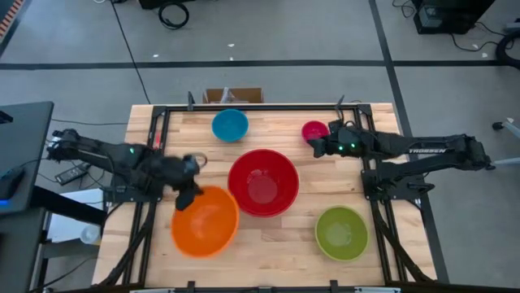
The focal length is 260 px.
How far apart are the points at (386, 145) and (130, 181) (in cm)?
82.1
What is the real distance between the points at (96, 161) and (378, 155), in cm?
85.1
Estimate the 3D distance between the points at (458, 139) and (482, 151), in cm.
9.4
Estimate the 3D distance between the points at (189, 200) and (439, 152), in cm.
70.4
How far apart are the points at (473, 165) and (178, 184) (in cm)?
82.9
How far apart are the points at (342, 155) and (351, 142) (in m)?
0.110
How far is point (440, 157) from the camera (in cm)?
79.1
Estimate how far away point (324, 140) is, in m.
0.795
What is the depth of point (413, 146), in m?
0.718
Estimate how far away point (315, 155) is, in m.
0.794
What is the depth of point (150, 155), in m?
0.689
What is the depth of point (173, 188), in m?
0.768
